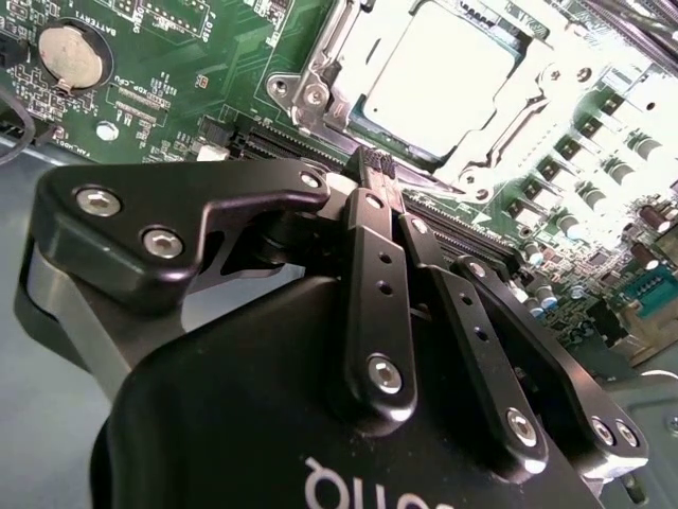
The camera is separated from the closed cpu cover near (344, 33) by 13.6 centimeters.
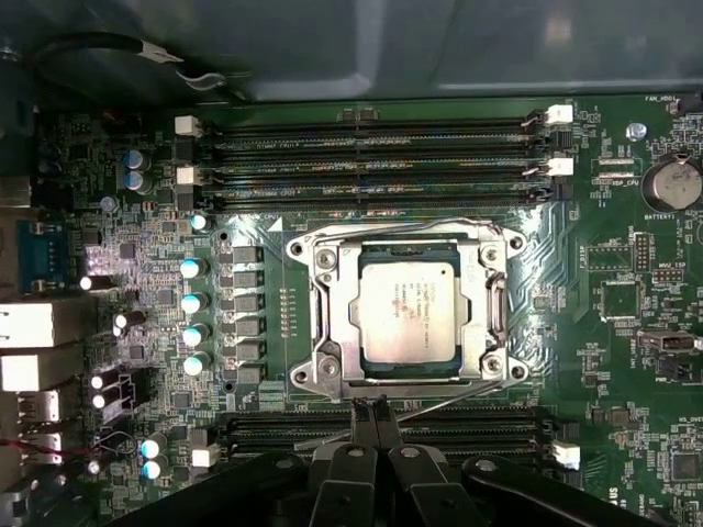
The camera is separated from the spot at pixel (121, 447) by 19.3 centimeters.
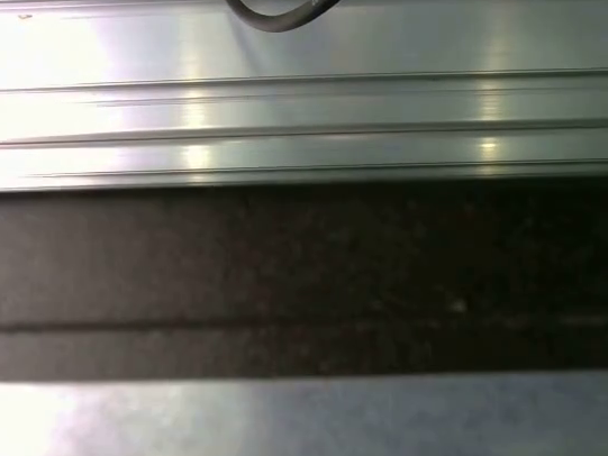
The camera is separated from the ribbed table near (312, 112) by 20.3 centimeters.
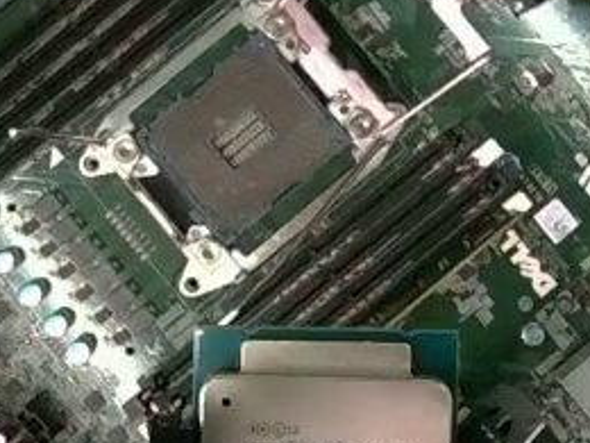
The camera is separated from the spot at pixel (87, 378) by 32.5 centimeters.
